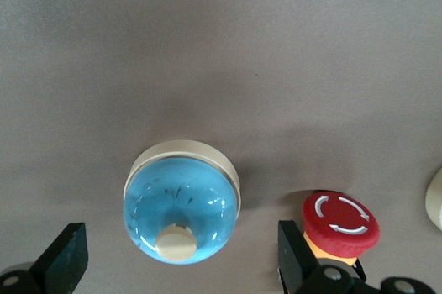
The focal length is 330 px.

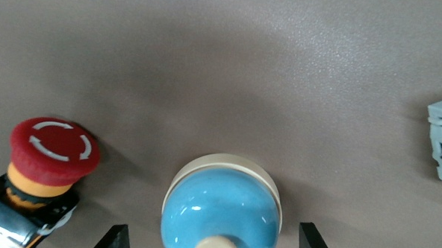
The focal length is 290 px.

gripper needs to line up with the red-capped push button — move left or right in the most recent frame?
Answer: Left
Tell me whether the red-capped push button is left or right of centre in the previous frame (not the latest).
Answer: Right
